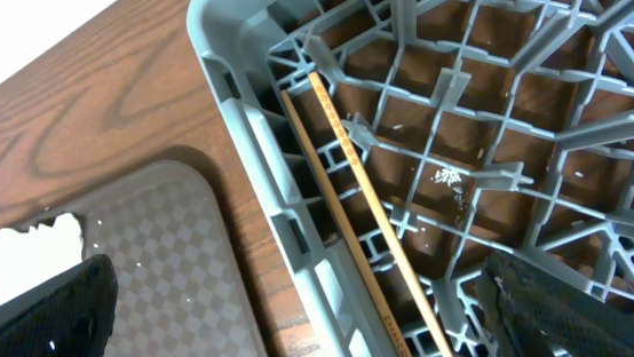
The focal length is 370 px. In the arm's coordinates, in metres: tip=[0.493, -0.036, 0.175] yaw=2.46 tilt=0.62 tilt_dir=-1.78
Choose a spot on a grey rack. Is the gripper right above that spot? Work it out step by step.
Grey rack: at (268, 7)
Going straight down, the gripper lands at: (367, 228)
Gap right in the image ≈ -0.057 m
Gap up in the image ≈ 0.145 m
Image right, in the arm's axes = (cos(yaw), sin(yaw)) = (cos(2.46), sin(2.46)) = (-0.777, 0.630)
Image up, in the arm's axes = (-sin(yaw), cos(yaw)) = (-0.630, -0.777)
Move = gap right × image right + gap up × image up = -0.057 × (-0.777, 0.630) + 0.145 × (-0.630, -0.777) = (-0.047, -0.149) m
Target = tip + move = (0.493, -0.036) + (-0.047, -0.149) = (0.446, -0.185) m
Length of the move = √((-0.047)² + (-0.149)²) = 0.156 m
Lined up (within 0.02 m)? 0.156 ≥ 0.02, so no
